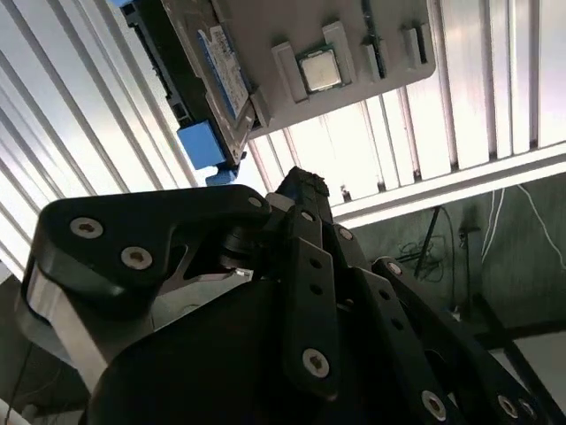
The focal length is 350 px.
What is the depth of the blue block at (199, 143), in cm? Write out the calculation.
Real size ≈ 2.6 cm
Opposite edges: (191, 126), (211, 165)
Size in the image = √((211 − 191)² + (165 − 126)²) = 44 px
Distance = focal length × real size ÷ size in the image = 350 × 2.6 ÷ 44 = 20.7 cm
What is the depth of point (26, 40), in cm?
32.9
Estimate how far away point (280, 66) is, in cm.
31.8
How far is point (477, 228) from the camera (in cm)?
133.3
